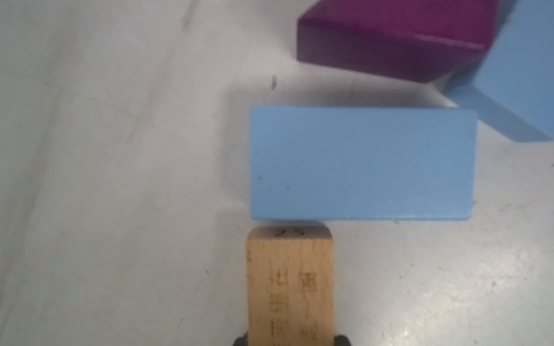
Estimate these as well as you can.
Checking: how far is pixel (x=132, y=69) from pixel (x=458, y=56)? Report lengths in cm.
~8.4 cm
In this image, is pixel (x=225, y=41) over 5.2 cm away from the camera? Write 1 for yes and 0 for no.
1
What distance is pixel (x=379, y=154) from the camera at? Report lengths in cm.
~7.3 cm
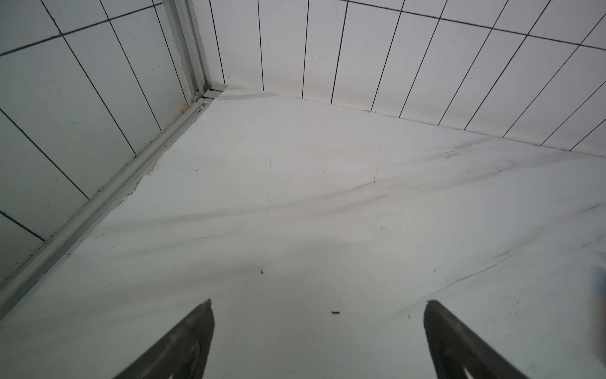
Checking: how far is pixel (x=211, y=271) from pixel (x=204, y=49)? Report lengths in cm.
~37.6 cm
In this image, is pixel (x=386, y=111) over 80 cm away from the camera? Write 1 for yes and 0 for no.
0
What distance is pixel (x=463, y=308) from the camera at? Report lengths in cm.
~17.8 cm
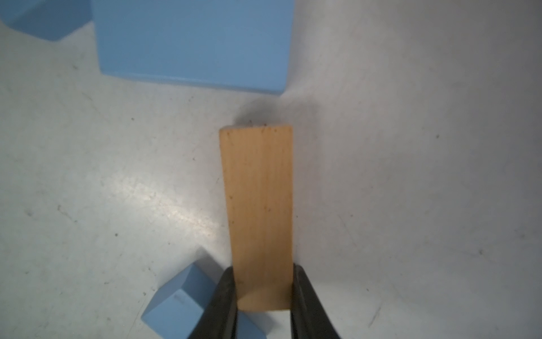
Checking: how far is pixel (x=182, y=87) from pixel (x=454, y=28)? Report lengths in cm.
~10.2 cm
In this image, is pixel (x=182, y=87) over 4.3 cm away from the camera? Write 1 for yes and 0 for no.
1
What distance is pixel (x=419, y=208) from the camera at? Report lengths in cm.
~8.6 cm
